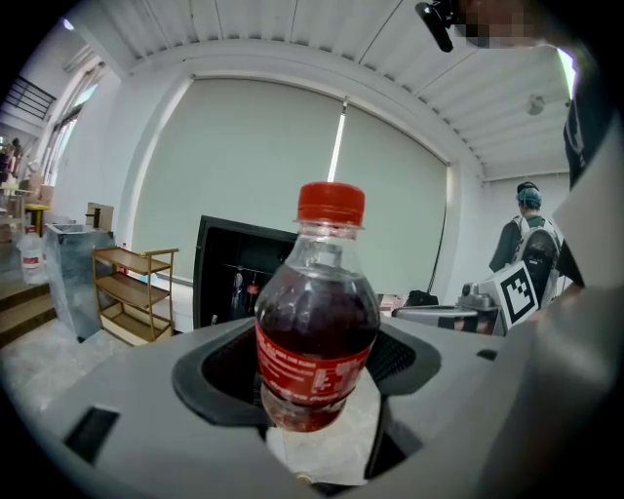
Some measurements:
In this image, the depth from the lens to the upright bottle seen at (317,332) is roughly 7 cm.
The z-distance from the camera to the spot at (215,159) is 104 cm.
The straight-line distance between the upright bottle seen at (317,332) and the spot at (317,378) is 4 cm.
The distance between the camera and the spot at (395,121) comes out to 132 cm.
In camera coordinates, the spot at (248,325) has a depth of 10 cm.
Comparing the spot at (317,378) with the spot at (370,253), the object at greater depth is the spot at (370,253).
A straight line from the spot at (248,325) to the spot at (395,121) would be 228 cm long.
